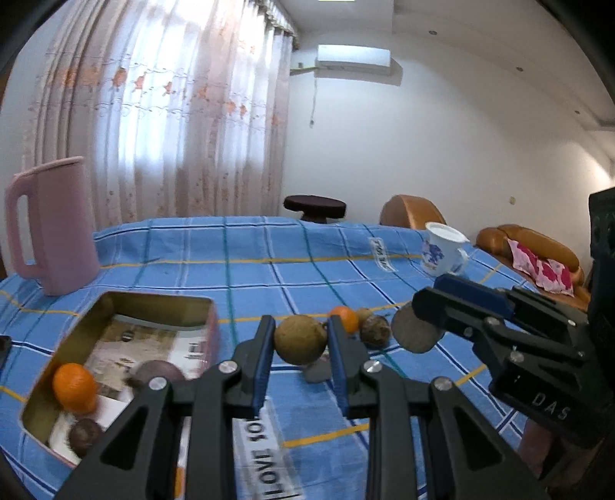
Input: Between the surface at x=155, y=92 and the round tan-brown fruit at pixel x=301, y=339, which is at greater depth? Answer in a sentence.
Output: The surface at x=155, y=92 is the farther one.
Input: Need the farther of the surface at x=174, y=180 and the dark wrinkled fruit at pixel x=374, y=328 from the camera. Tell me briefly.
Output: Probably the surface at x=174, y=180.
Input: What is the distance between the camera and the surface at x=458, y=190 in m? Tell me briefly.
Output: Maybe 2.133 m.
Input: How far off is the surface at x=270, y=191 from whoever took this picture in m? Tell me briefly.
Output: Around 2.373 m.
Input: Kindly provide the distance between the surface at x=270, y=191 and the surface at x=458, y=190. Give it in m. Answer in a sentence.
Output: They're about 2.118 m apart.
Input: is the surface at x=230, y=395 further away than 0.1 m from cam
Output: No
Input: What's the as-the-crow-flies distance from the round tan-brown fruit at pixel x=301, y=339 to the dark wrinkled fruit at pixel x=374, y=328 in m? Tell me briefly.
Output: Best guess: 0.165 m.
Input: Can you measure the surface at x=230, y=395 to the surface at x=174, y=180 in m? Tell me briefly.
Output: Around 1.402 m, point to point.
